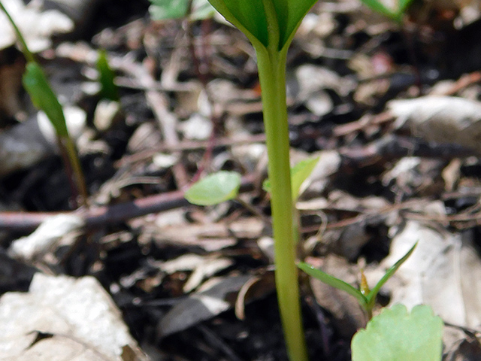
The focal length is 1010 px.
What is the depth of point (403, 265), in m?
0.231
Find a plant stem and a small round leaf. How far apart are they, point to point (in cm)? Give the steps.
Plant stem: pixel (281, 204), depth ≈ 18.9 cm
Small round leaf: pixel (214, 189), depth ≈ 20.9 cm
Offset across the image ≈ 1.4 cm
Depth offset = 20.9 - 18.9 = 2.0 cm
Total distance = √(offset across the image² + depth offset²) = √(1.4² + 2.0²) = 2.4 cm
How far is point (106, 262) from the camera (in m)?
0.243
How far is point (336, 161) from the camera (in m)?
0.255
